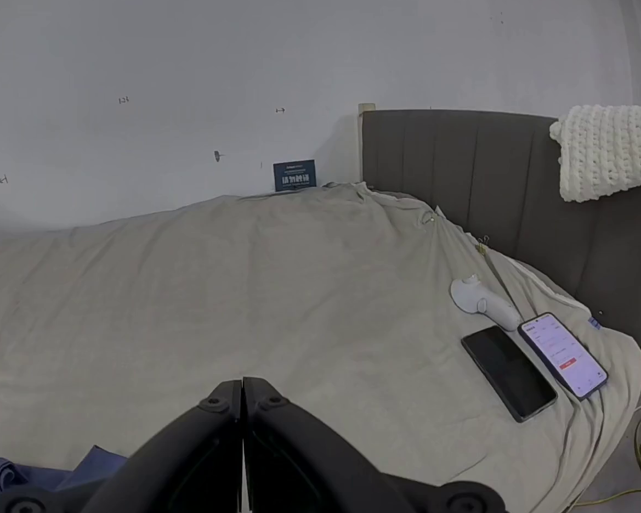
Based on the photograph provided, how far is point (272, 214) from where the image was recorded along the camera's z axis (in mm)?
930

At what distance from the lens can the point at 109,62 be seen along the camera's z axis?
836 millimetres

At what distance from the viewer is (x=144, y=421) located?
289 mm

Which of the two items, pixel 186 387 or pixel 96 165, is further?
pixel 96 165

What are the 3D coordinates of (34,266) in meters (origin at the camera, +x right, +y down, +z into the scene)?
(-0.786, 0.035, 0.614)

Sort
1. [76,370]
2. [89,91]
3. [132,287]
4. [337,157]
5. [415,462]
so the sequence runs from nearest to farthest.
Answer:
[415,462]
[76,370]
[132,287]
[89,91]
[337,157]

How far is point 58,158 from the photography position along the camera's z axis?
0.894 meters

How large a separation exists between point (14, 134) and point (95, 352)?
1.180 meters

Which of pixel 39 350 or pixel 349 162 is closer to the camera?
pixel 39 350

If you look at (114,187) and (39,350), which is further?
(114,187)

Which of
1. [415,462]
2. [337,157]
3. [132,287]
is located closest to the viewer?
[415,462]

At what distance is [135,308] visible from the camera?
482mm

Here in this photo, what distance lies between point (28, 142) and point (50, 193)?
250 millimetres

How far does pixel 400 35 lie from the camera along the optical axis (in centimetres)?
117.2

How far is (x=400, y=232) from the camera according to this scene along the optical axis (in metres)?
0.738

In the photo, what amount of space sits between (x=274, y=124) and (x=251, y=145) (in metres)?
0.126

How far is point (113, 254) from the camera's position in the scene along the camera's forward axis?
2.236ft

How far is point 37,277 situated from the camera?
551 mm

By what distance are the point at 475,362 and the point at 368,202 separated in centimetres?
63.5

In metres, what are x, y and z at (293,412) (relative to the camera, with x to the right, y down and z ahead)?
(-0.006, 0.044, 0.081)

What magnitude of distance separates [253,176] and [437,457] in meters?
1.149

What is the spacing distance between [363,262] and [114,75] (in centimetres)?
112.0

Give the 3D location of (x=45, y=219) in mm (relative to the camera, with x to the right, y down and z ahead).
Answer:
(-1150, -154, 953)
